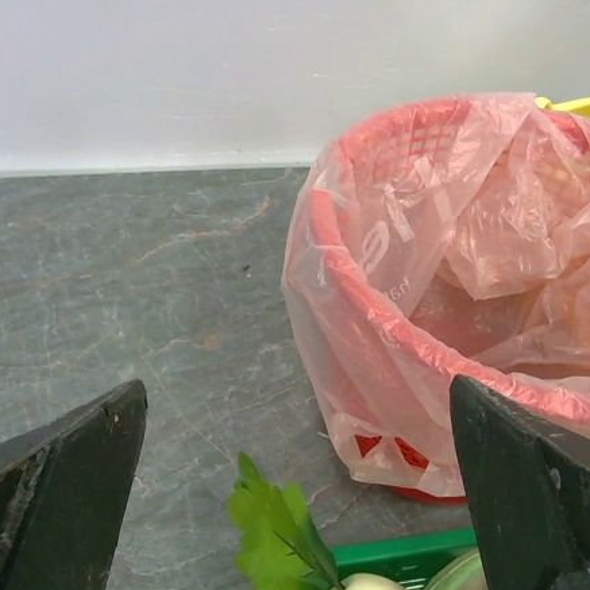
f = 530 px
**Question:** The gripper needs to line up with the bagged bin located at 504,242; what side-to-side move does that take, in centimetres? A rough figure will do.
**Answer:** Right by 14 centimetres

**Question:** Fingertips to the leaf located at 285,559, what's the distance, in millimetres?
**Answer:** 171 millimetres

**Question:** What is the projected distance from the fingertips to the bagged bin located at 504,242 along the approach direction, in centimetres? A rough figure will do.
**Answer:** 20 centimetres

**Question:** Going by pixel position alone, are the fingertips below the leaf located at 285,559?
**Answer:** No

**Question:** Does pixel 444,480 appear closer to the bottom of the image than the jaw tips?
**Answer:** Yes

